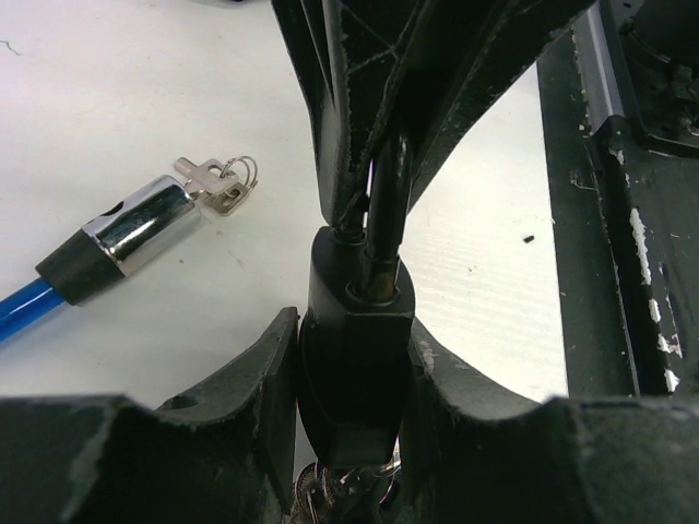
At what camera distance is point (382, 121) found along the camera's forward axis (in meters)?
0.078

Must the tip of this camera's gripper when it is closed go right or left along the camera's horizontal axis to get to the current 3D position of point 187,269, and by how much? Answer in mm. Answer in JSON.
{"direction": "left", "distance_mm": 70}

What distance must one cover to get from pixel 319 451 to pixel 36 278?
141mm

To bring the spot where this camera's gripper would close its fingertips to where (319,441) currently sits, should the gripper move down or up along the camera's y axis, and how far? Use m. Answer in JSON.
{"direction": "down", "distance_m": 0.028}

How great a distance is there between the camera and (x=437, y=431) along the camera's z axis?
7.3cm

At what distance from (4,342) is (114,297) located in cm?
3.9

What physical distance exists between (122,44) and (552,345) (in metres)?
0.282

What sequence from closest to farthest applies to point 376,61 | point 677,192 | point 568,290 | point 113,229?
1. point 376,61
2. point 113,229
3. point 568,290
4. point 677,192

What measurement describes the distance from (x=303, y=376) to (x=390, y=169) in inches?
2.46

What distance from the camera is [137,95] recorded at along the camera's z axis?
22.8 cm

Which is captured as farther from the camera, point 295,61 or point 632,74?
point 632,74

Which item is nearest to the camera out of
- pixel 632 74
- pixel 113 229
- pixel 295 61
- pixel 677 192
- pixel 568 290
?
pixel 295 61

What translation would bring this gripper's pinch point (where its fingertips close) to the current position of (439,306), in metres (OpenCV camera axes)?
(0.039, 0.001, 0.040)

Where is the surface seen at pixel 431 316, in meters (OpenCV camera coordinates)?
(0.033, 0.024, 0.186)

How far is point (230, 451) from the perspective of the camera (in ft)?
0.198

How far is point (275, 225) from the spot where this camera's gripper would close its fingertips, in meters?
0.070

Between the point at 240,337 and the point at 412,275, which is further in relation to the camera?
the point at 412,275

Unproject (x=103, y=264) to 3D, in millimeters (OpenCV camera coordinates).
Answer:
(-95, 1, 158)

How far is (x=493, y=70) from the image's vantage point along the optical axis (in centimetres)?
7.1

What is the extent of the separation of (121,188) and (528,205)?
0.203 meters

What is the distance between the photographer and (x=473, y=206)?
0.723 ft

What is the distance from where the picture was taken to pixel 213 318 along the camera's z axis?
17.3cm

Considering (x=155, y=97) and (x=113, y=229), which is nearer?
(x=113, y=229)

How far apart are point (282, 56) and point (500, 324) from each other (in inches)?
7.91

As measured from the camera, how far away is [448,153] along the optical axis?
3.49 inches

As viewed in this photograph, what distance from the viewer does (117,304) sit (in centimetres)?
17.1

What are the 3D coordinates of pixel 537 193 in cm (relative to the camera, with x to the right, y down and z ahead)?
(9.9, -3.7, 23.1)
